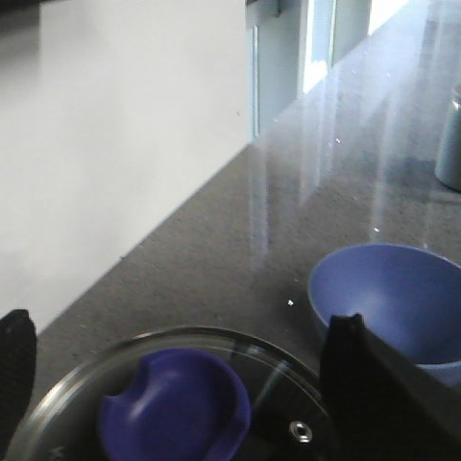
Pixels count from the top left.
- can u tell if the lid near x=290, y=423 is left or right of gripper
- right
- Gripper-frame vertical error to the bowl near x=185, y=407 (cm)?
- 7.7 cm down
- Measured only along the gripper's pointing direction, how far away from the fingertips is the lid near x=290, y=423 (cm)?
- 7.6 cm
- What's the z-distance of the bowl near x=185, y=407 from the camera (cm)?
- 20.2 cm
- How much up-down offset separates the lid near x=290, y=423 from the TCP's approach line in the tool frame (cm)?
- 9.9 cm down
